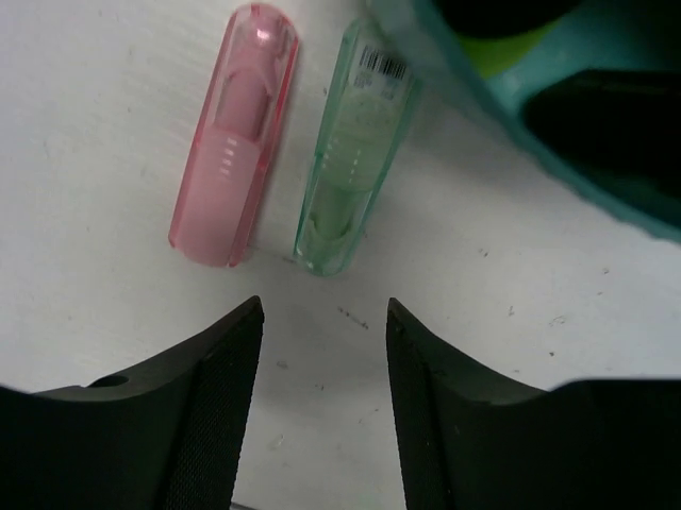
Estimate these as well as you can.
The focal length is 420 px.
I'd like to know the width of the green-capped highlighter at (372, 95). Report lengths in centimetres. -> It measures about 2.5 centimetres.
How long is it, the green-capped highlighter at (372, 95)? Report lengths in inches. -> About 3.2 inches, I think.
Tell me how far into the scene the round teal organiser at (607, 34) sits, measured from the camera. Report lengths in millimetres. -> The depth is 109 millimetres.
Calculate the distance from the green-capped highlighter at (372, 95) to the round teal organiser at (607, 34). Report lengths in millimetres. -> Best guess: 64 millimetres.
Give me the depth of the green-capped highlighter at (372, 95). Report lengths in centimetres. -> The depth is 12.8 centimetres.
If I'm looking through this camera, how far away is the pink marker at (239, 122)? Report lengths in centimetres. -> 13.0 centimetres, roughly.
